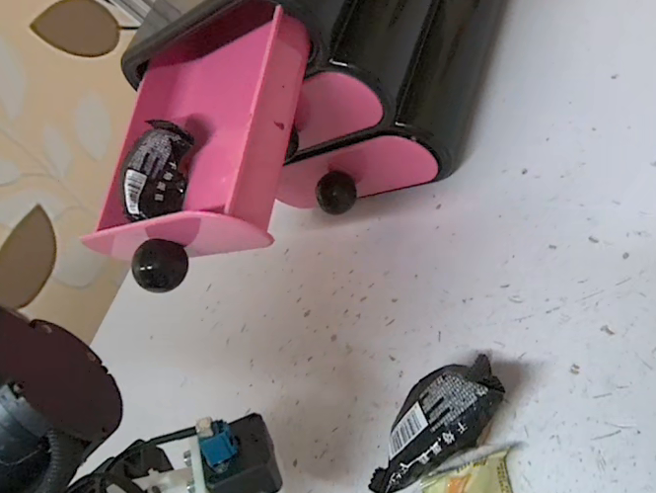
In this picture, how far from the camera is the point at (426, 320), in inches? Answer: 16.2 inches.
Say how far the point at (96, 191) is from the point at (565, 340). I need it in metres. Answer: 0.680 metres.
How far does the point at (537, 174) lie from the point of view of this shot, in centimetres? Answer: 40.0 centimetres.
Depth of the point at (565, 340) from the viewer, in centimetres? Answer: 32.8 centimetres.
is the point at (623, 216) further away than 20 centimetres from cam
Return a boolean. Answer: True
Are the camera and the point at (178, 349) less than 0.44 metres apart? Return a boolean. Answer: False
